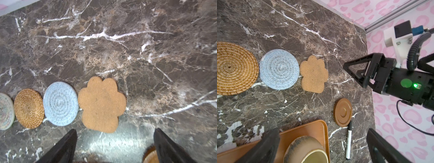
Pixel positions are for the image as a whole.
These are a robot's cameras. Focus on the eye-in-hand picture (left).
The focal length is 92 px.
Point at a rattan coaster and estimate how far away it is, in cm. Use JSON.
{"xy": [29, 108], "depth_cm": 25.8}
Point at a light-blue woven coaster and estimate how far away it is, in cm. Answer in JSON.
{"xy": [60, 103], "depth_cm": 23.5}
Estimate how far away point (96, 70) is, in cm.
21.8
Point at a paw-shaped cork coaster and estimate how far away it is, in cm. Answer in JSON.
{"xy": [102, 104], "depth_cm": 21.3}
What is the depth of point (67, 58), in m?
0.232
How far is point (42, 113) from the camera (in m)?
0.250
